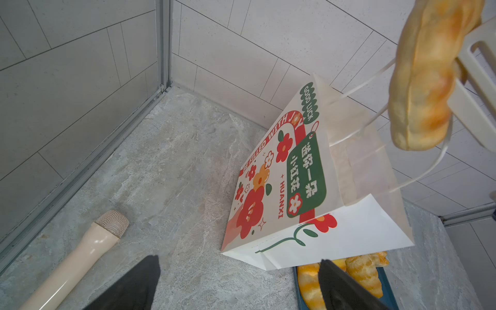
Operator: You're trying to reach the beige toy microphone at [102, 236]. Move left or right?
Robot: left
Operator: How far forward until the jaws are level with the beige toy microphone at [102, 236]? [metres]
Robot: 0.13 metres
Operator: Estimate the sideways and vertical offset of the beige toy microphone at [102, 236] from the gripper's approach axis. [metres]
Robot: left: 0.21 metres and down: 0.12 metres
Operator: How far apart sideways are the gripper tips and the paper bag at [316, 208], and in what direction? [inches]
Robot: right: 3 inches
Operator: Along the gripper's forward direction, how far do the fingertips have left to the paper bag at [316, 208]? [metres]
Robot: 0.06 metres
